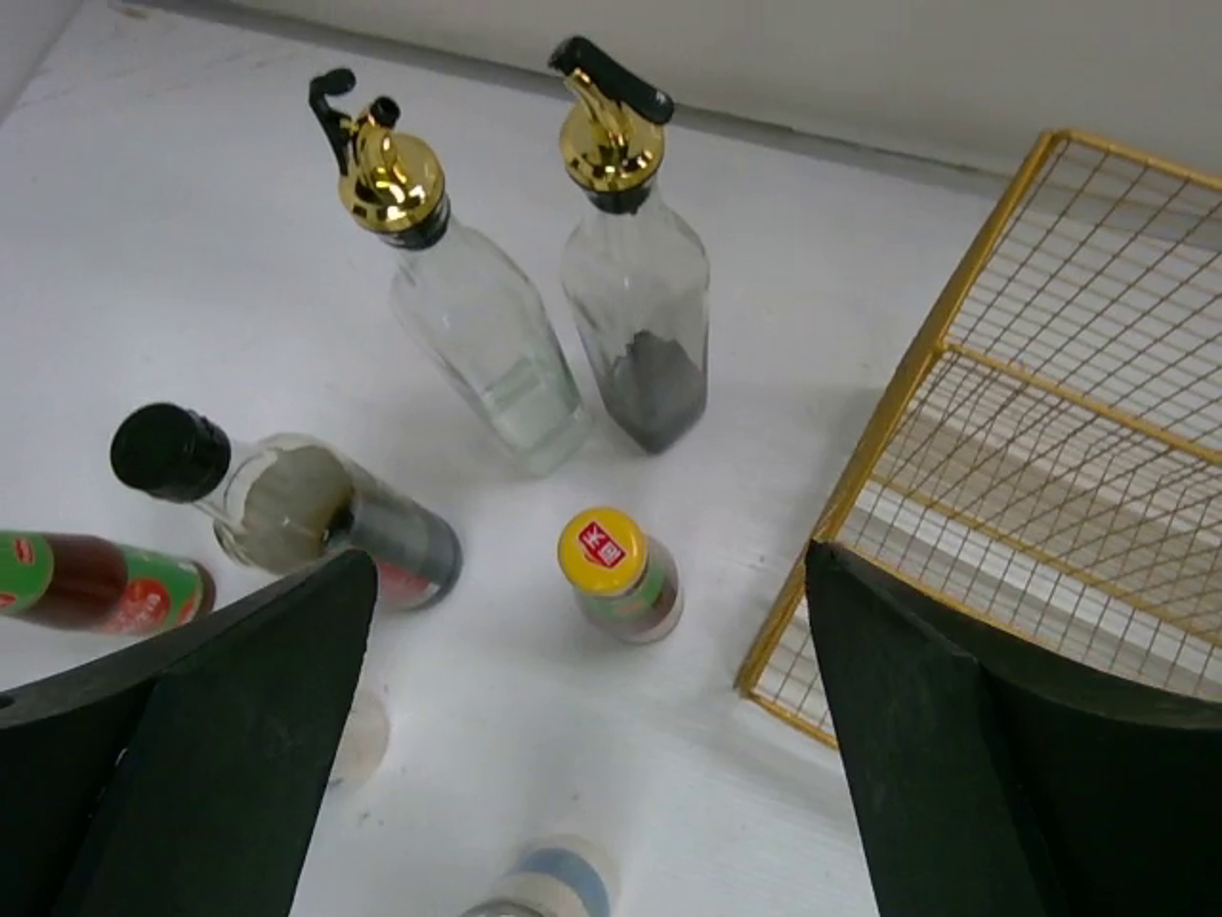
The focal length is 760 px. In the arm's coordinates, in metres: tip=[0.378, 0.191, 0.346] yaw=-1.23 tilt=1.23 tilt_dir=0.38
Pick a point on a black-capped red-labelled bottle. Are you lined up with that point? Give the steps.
Black-capped red-labelled bottle: at (287, 501)
Where the gripper would land, going straight down: (666, 680)
Gap right in the image ≈ -0.140 m
Gap up in the image ≈ 0.058 m
Image right, in the arm's axes = (cos(yaw), sin(yaw)) = (cos(-1.23), sin(-1.23)) = (0.334, -0.942)
Image up, in the arm's axes = (-sin(yaw), cos(yaw)) = (0.942, 0.334)
Move = gap right × image right + gap up × image up = -0.140 × (0.334, -0.942) + 0.058 × (0.942, 0.334) = (0.008, 0.151) m
Target = tip + move = (0.378, 0.191) + (0.008, 0.151) = (0.386, 0.342) m
Distance to move = √(0.008² + 0.151²) = 0.151 m
Lined up (within 0.02 m)? 0.151 ≥ 0.02, so no
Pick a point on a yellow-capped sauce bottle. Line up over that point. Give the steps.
Yellow-capped sauce bottle: at (621, 572)
Where the gripper would land, going straight down: (666, 680)
Gap right in the image ≈ -0.006 m
Gap up in the image ≈ 0.025 m
Image right, in the arm's axes = (cos(yaw), sin(yaw)) = (cos(-1.23), sin(-1.23)) = (0.334, -0.942)
Image up, in the arm's axes = (-sin(yaw), cos(yaw)) = (0.942, 0.334)
Move = gap right × image right + gap up × image up = -0.006 × (0.334, -0.942) + 0.025 × (0.942, 0.334) = (0.022, 0.014) m
Target = tip + move = (0.378, 0.191) + (0.022, 0.014) = (0.400, 0.205) m
Distance to move = √(0.022² + 0.014²) = 0.026 m
Lined up before moving (within 0.02 m)? 0.026 ≥ 0.02, so no
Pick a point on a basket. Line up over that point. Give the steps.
Basket: at (1033, 472)
Where the gripper would land, going straight down: (666, 680)
Gap right in the image ≈ 0.228 m
Gap up in the image ≈ 0.116 m
Image right, in the arm's axes = (cos(yaw), sin(yaw)) = (cos(-1.23), sin(-1.23)) = (0.334, -0.942)
Image up, in the arm's axes = (-sin(yaw), cos(yaw)) = (0.942, 0.334)
Move = gap right × image right + gap up × image up = 0.228 × (0.334, -0.942) + 0.116 × (0.942, 0.334) = (0.185, -0.176) m
Target = tip + move = (0.378, 0.191) + (0.185, -0.176) = (0.563, 0.015) m
Distance to move = √(0.185² + (-0.176)²) = 0.255 m
Lined up before moving (within 0.02 m)? 0.255 ≥ 0.02, so no
